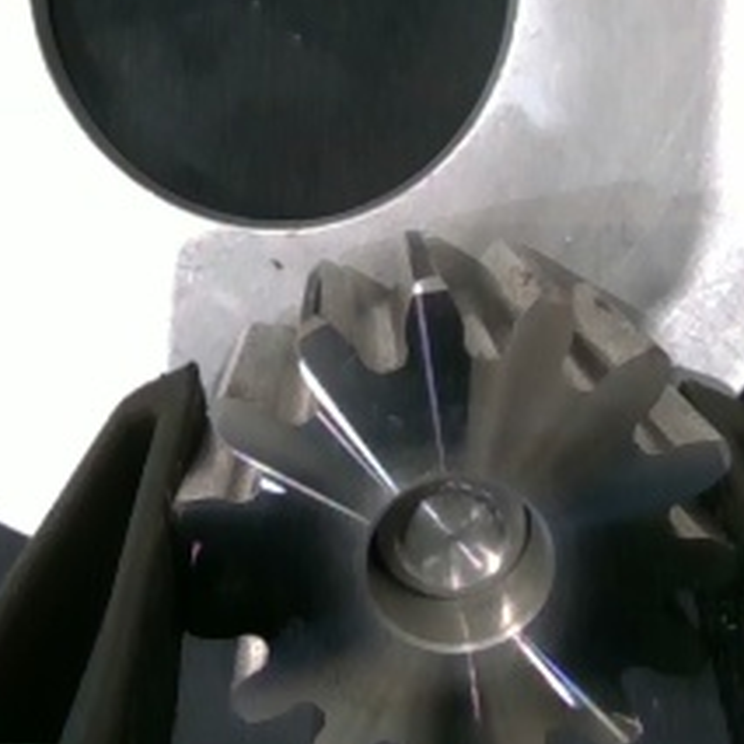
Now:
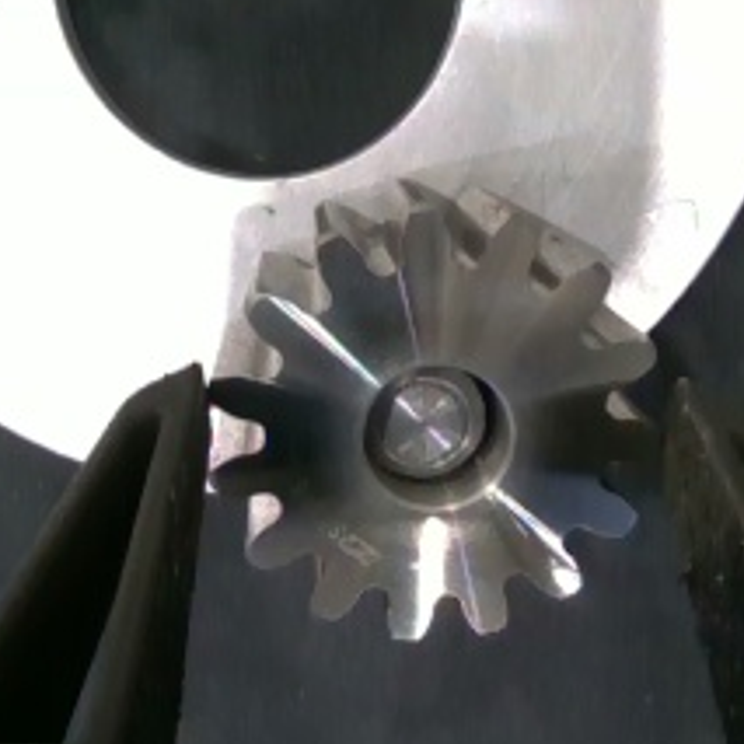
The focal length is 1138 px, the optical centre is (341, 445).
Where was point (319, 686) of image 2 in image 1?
out of view
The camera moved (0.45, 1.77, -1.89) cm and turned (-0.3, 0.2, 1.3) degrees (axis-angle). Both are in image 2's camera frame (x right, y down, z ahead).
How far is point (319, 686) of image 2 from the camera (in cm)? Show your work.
In image 1: out of view, so can't triangulate
Estimated depth ≈ 18.1 cm
